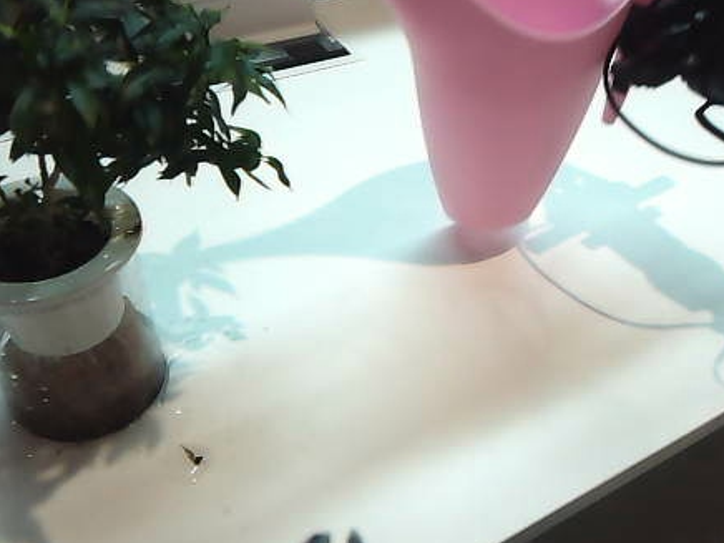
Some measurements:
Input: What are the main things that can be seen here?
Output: A potted plant, a pink container, a white table, a black object with a cable and a small piece of debris are in view.
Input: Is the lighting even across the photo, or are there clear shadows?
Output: The lighting is bright and uneven, with clear shadows falling across the white surface.
Input: what is distance of the plant at (47, 195) to the camera
No need to be exact. Answer in a sentence.
Output: From the viewpoint of this photo, the plant at (47, 195) is 44 cm away.
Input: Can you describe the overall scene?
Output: A leafy green plant in a pot stands on the left of a white tabletop. A pink container is towards the top of the view, with something black and a thin dark cable at the upper right. Shadows stretch across the table, and a small dark bit of debris lies near the pot.
